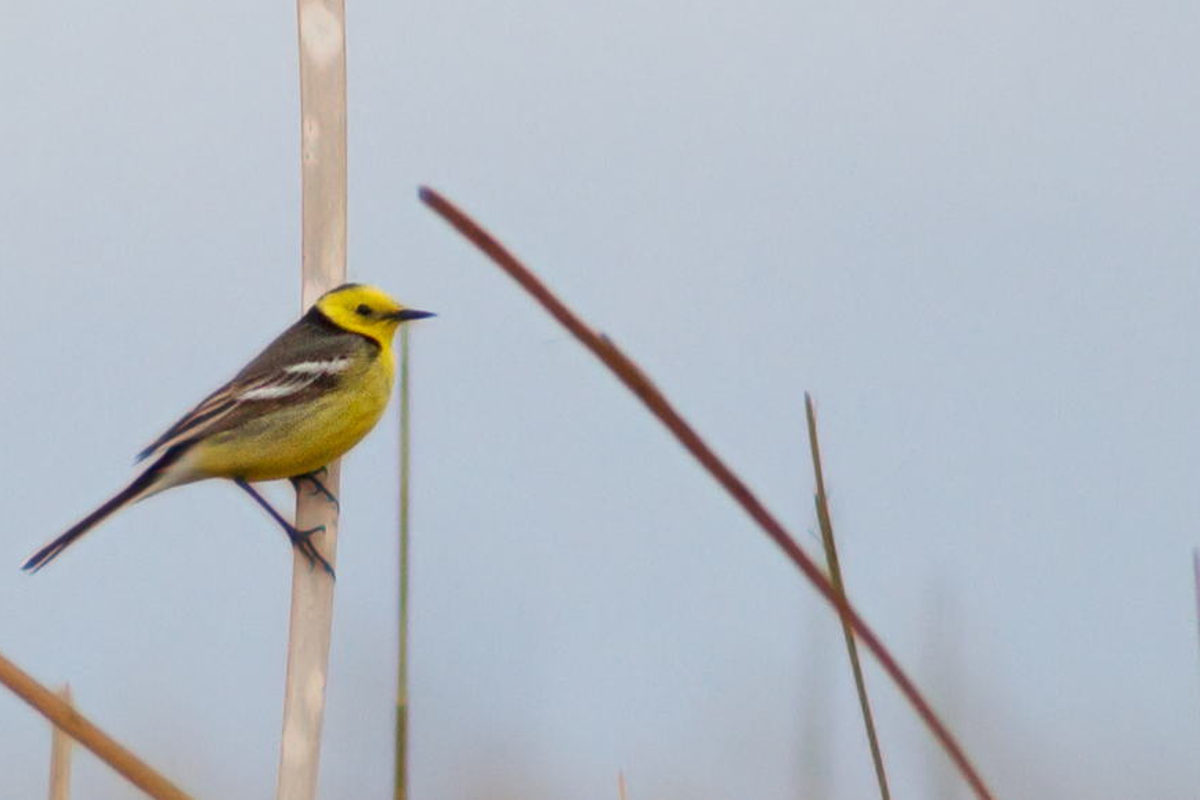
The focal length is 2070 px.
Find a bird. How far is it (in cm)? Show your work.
Position in the image: (278, 413)
Opposite edges: (26, 571), (425, 311)
Size in the image = sqrt((425 - 26)^2 + (571 - 311)^2) = 476 px
True size ≈ 16.0 cm
Distance from the camera = focal length * true size / size in the image = 2070 * 16.0 / 476 = 69.6 cm
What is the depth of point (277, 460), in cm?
68.4
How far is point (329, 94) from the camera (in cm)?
54.7
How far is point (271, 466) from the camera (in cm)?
68.5
